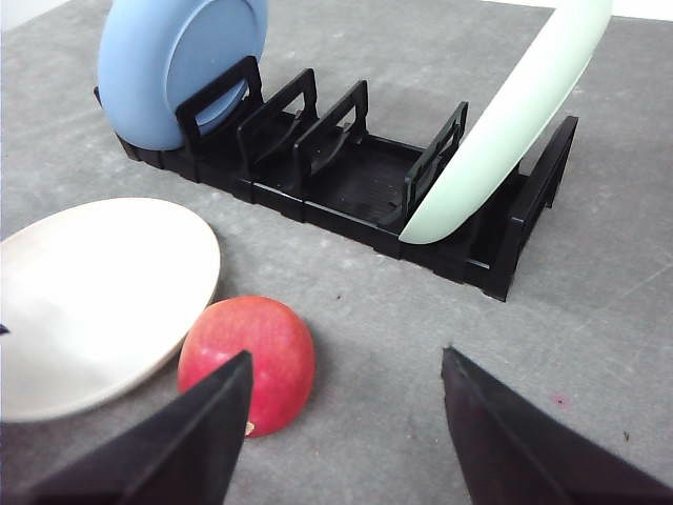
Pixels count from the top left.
Question: What distance separates the surface at (41,419) from the camera? Tell me briefly.
Answer: Looks like 29.6 cm.

Question: How long would a straight line from the surface at (334,217) to the surface at (241,264) be? Tell me briefly.
Answer: It's about 8.5 cm.

Question: What is the distance between the camera and the surface at (245,341)? Tell me briefly.
Answer: The camera is 25.0 cm from the surface at (245,341).

